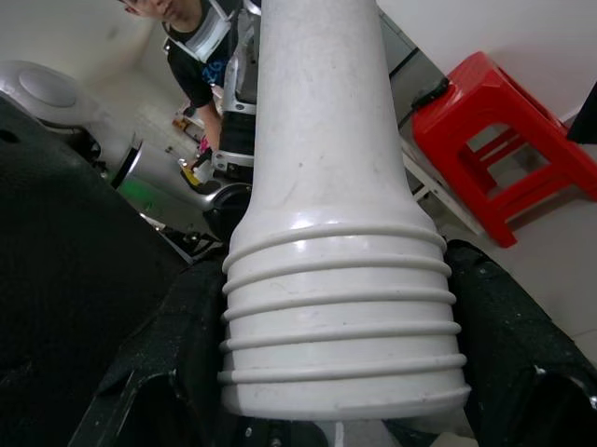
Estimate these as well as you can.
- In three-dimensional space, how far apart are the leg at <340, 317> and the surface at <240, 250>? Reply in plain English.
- Best guess: 2.4 centimeters.
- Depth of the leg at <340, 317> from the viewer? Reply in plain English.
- I'd estimate 6.3 centimeters.
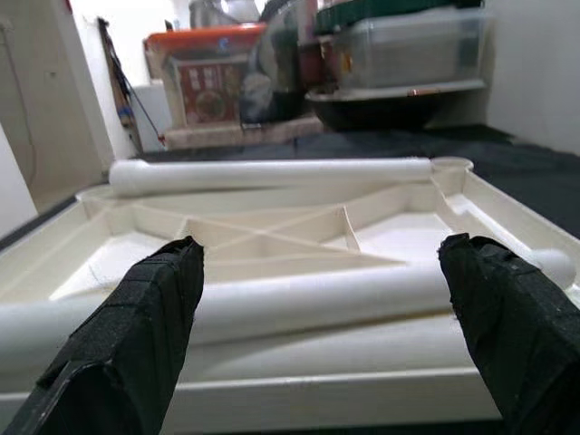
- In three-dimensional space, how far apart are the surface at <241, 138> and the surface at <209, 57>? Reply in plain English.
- Best guess: 25.1 centimeters.
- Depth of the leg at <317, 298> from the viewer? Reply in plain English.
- I'd estimate 19.2 centimeters.
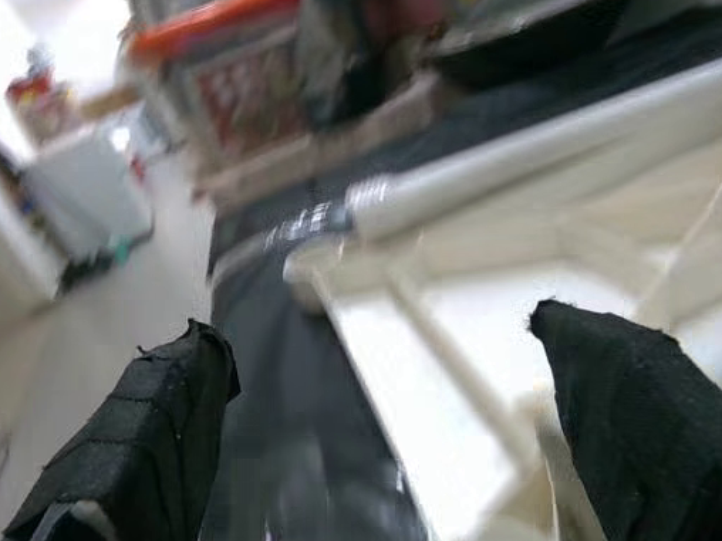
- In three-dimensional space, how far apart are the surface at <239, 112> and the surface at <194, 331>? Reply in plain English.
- Best guess: 107.1 centimeters.
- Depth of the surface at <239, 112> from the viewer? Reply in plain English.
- I'd estimate 110.2 centimeters.
